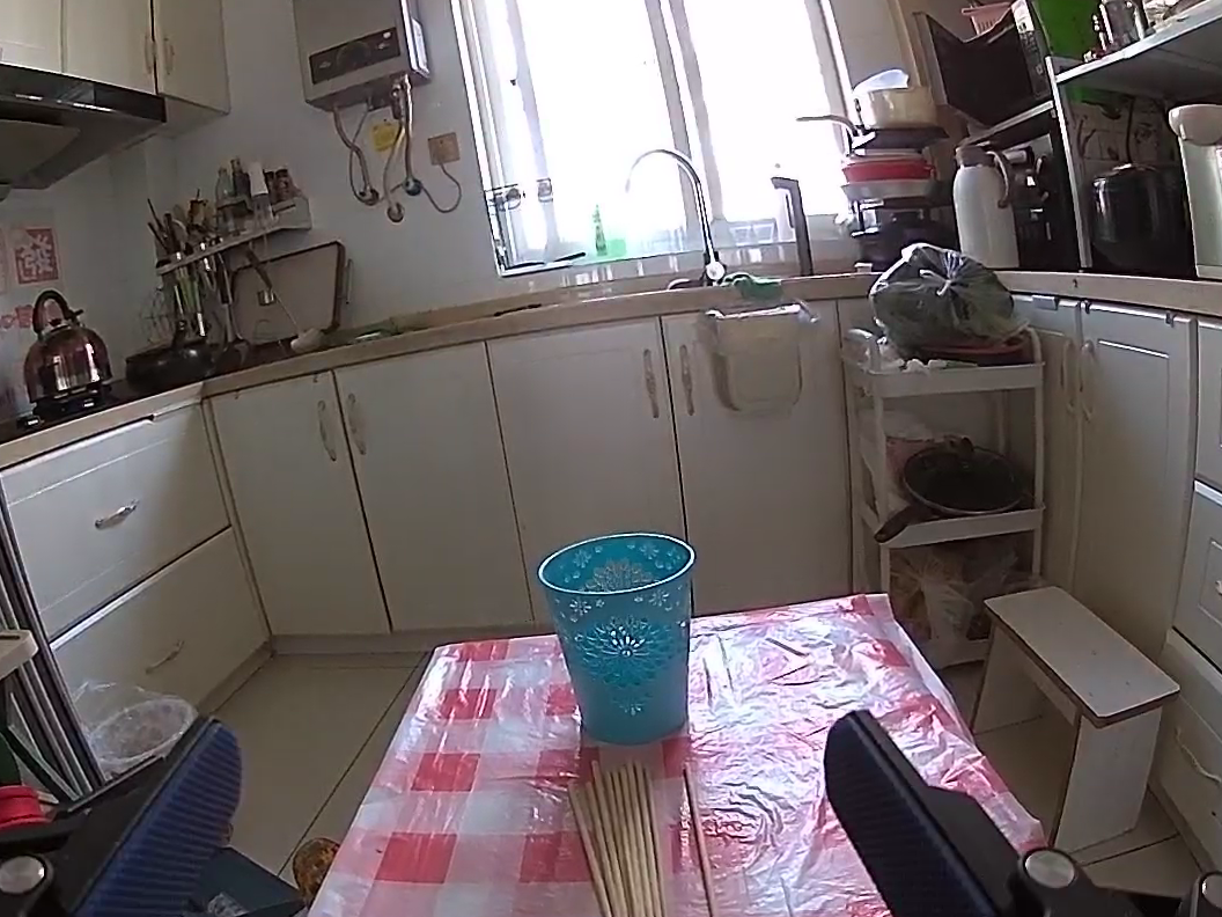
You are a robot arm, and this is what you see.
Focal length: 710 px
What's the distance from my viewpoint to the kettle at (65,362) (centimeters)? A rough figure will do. Approximately 144 centimeters.
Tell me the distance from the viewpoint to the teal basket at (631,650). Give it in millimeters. Approximately 581 millimeters.
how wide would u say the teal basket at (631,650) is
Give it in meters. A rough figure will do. Approximately 0.11 meters.
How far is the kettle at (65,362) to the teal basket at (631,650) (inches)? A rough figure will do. Approximately 62 inches.
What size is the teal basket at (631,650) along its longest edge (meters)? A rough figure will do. Approximately 0.20 meters.
